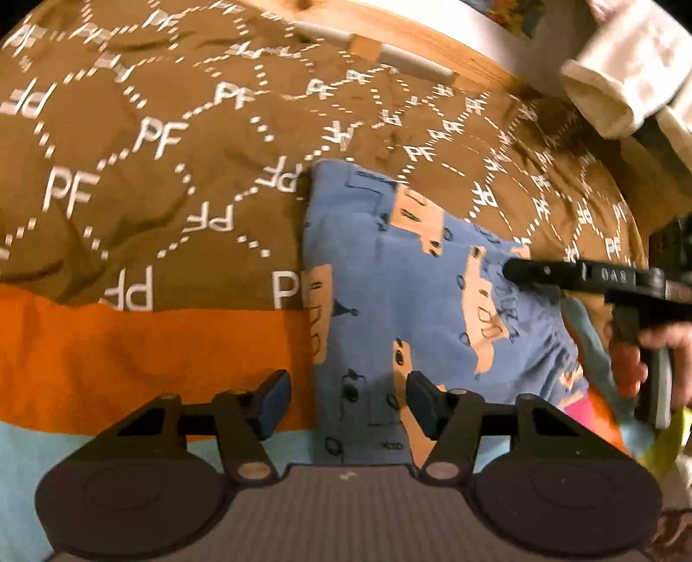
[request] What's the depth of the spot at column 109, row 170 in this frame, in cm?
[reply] 13.6
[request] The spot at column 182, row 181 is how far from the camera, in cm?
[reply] 17.6
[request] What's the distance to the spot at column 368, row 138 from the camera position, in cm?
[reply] 28.8
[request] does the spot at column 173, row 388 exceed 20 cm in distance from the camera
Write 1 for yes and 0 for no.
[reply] 0
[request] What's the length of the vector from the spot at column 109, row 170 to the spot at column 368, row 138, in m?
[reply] 0.234
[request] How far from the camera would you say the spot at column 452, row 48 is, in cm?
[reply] 37.5
